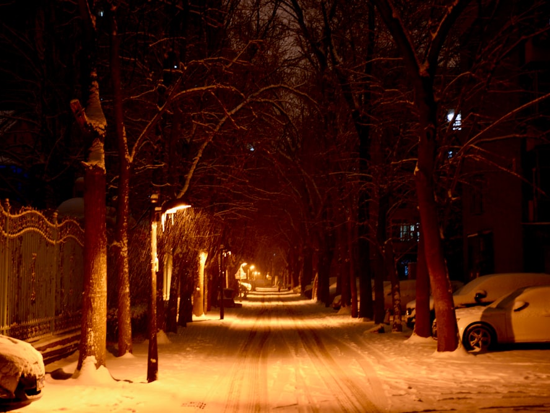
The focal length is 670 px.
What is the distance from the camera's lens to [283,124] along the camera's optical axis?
24.5 meters

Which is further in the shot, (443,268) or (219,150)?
(219,150)

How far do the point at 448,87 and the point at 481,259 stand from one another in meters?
20.5

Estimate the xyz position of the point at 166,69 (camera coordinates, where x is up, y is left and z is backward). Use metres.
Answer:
(3.64, 2.88, -17.75)

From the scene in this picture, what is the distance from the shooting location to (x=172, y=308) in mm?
24216

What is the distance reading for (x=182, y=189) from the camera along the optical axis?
2019cm

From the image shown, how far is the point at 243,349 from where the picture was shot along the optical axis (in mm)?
20314

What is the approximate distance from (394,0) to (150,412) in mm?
16493

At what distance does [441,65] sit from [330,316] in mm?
17969

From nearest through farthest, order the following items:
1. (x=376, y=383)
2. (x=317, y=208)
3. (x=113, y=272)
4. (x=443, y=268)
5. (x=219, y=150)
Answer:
(x=376, y=383)
(x=443, y=268)
(x=113, y=272)
(x=219, y=150)
(x=317, y=208)

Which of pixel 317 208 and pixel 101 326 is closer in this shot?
pixel 101 326

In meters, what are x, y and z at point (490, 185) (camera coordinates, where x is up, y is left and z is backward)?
(1.06, -10.87, -33.37)

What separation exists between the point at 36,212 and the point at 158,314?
8366mm

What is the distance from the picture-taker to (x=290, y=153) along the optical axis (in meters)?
46.3

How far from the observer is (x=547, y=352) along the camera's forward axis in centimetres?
1638

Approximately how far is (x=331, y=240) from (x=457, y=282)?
17051 mm

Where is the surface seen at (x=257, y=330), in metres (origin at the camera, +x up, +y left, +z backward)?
(-5.19, 0.73, -27.92)

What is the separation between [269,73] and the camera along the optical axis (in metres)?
22.4

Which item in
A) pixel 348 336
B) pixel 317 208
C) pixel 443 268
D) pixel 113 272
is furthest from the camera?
pixel 317 208

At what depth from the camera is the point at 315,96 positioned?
35.6 meters

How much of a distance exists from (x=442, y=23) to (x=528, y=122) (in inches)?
526

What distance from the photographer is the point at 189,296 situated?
28.6m

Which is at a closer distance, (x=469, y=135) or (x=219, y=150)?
(x=469, y=135)
